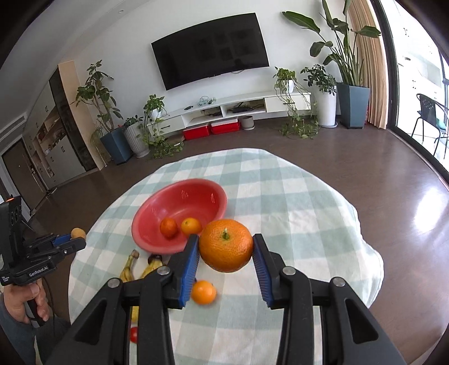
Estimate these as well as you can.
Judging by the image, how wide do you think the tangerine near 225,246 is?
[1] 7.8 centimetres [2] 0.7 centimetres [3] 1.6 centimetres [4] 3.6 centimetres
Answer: 4
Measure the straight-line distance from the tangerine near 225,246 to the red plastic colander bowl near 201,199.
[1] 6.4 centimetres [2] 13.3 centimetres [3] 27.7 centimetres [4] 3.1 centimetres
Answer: 3
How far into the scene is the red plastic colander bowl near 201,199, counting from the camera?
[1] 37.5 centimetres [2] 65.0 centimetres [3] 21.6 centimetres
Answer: 1
